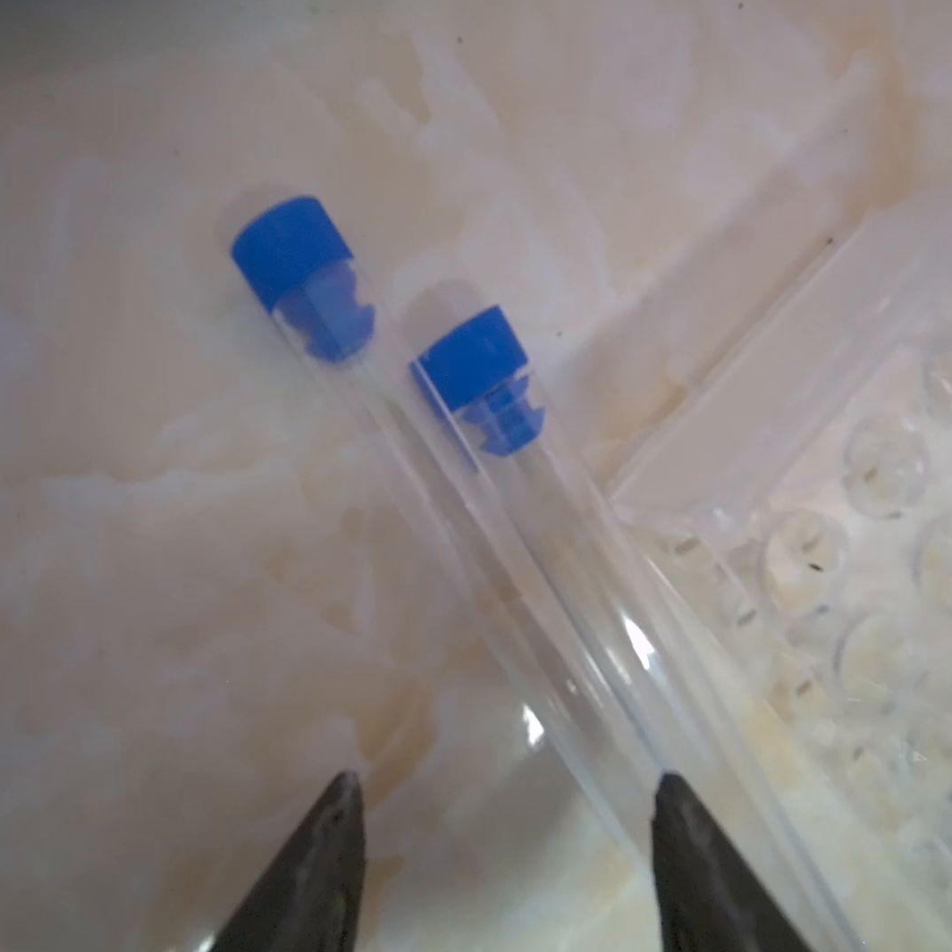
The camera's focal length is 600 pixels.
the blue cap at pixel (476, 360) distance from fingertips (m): 0.067
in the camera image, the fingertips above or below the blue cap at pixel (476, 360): below
